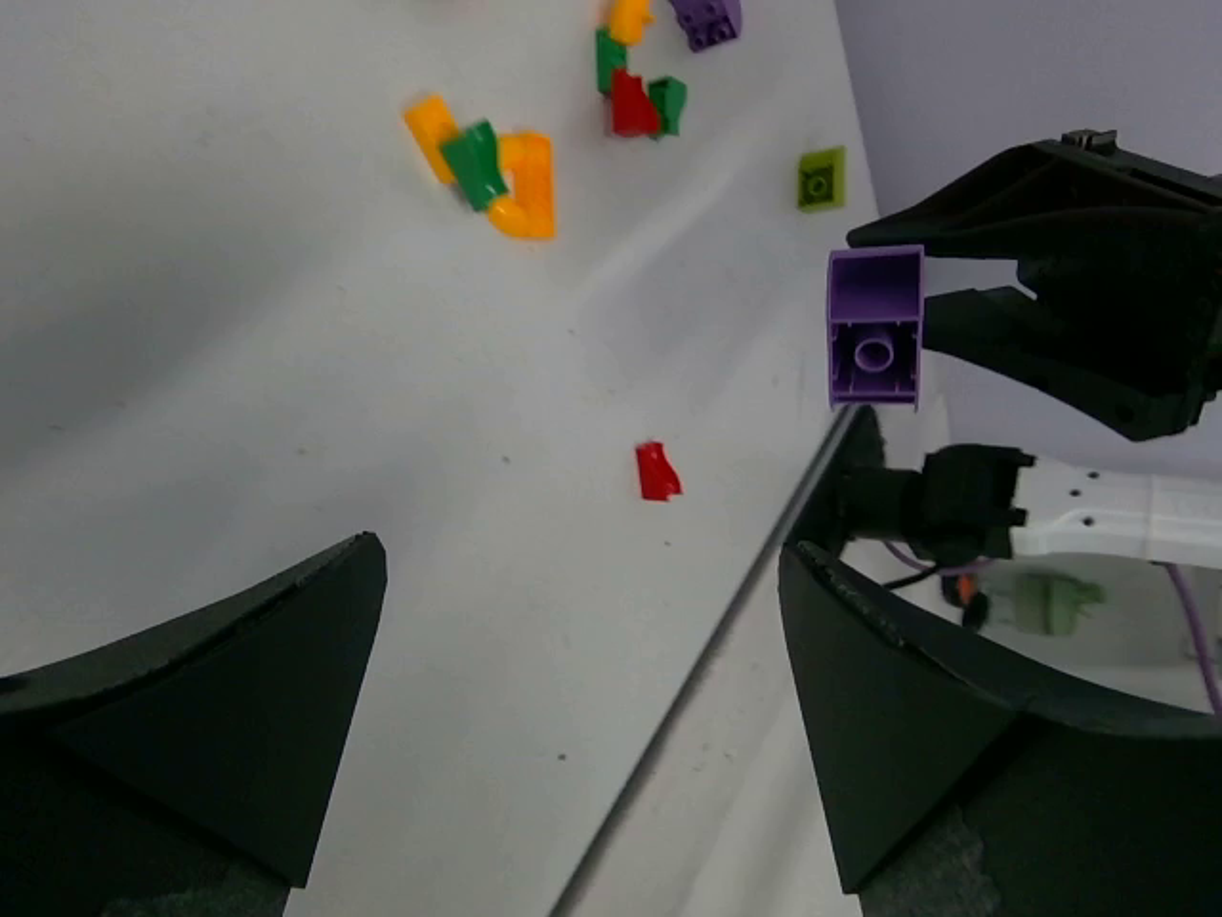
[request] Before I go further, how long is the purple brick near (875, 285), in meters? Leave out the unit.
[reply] 0.054
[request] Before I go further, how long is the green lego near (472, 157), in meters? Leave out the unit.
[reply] 0.028
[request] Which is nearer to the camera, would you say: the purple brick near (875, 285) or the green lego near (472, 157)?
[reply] purple brick
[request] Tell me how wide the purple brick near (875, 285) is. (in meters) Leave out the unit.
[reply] 0.031
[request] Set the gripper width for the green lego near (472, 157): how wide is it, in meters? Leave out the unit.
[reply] 0.020
